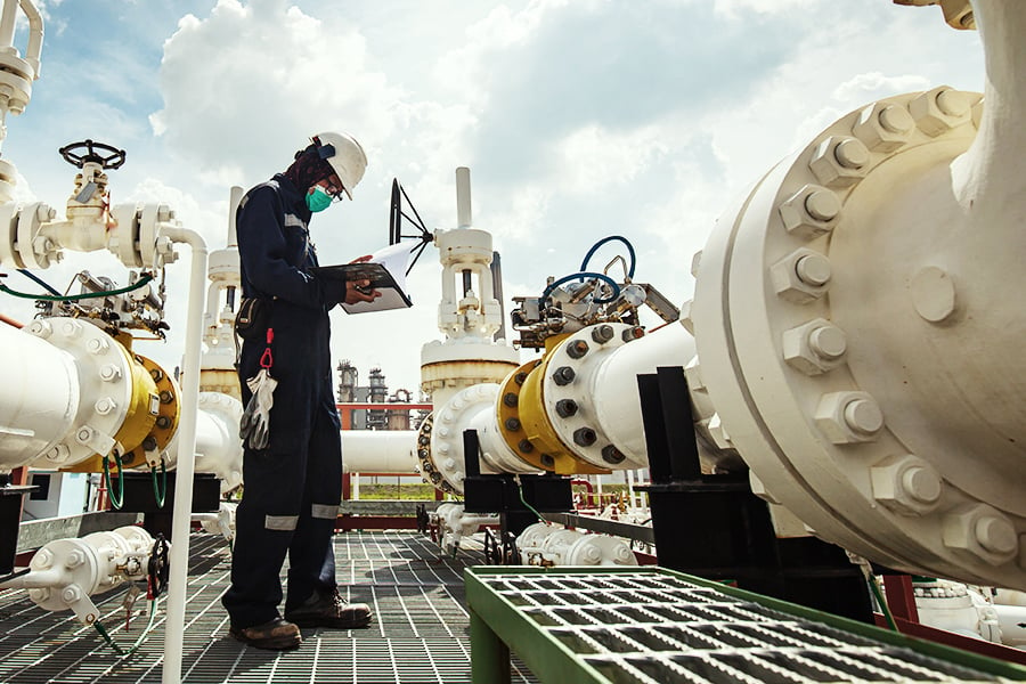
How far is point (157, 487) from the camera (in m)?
3.095
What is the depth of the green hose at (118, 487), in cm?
249.0
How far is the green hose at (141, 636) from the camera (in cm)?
184.6
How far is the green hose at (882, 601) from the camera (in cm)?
134.0
